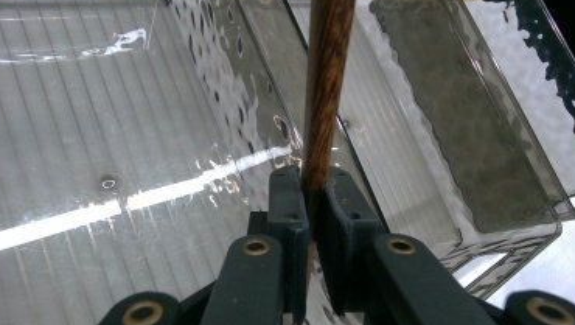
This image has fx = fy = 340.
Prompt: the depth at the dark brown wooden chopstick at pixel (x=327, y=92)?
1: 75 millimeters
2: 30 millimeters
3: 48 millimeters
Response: 1: 75 millimeters

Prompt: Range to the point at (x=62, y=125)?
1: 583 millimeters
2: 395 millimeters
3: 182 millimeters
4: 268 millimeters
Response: 3: 182 millimeters

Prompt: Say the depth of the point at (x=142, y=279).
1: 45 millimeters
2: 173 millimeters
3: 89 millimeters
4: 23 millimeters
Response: 2: 173 millimeters

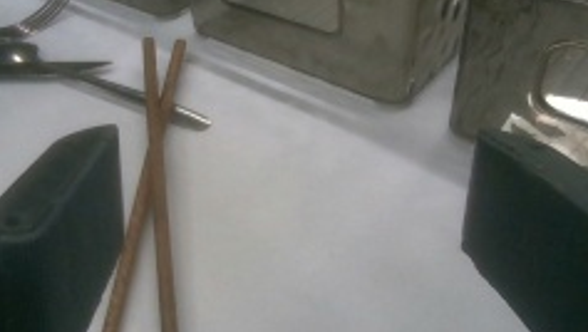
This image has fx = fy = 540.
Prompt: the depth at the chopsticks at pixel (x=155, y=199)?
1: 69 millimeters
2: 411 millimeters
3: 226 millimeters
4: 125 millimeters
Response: 3: 226 millimeters

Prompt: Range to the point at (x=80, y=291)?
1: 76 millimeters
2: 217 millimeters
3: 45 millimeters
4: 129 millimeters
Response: 1: 76 millimeters

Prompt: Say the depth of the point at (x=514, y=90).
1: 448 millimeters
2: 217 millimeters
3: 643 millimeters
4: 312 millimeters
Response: 2: 217 millimeters

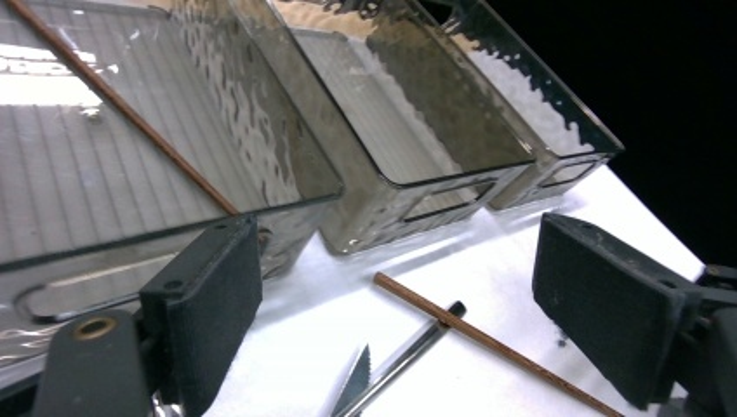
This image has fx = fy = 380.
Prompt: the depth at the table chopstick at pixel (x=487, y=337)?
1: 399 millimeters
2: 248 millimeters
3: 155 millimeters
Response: 2: 248 millimeters

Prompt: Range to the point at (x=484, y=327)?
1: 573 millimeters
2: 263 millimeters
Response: 2: 263 millimeters

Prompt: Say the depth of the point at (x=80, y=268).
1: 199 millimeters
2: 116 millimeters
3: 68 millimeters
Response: 2: 116 millimeters

